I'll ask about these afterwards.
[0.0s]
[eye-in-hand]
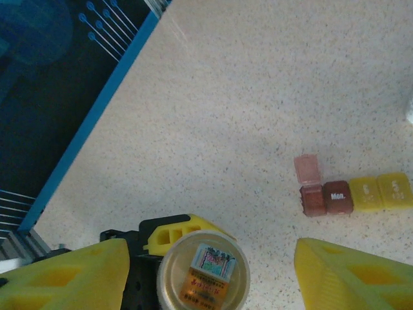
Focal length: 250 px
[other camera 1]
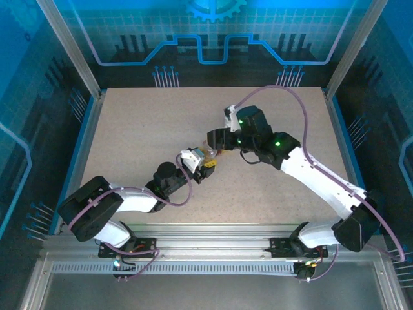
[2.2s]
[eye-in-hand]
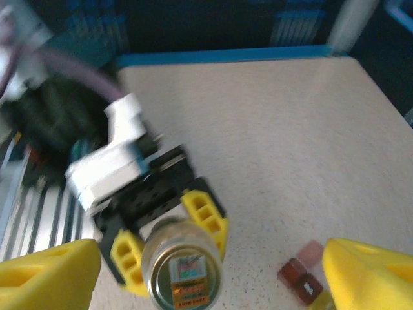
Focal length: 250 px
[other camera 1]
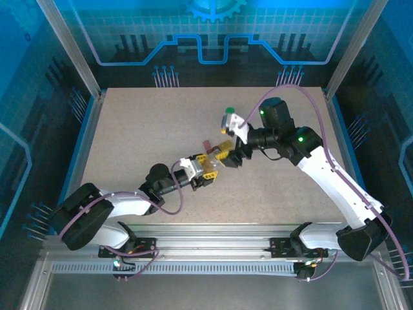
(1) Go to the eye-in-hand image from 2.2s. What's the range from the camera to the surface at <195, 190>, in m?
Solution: 0.208
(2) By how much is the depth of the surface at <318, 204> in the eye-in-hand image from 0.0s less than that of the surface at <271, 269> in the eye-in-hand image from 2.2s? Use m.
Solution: 0.077
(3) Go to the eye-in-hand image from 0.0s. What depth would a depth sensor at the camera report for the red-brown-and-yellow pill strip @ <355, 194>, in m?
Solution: 0.294
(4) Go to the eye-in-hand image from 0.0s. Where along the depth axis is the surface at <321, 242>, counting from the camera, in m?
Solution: 0.084
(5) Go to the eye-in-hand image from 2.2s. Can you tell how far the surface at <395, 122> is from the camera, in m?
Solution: 0.592
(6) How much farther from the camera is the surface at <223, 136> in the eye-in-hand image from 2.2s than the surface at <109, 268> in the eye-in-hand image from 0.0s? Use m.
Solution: 0.456
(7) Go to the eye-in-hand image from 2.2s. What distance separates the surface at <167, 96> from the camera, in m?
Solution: 0.594
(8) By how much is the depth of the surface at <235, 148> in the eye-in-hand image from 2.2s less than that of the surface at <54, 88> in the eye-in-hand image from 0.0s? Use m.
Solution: 0.083
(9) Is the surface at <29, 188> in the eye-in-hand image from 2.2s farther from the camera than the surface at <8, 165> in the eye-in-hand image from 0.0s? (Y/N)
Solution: N
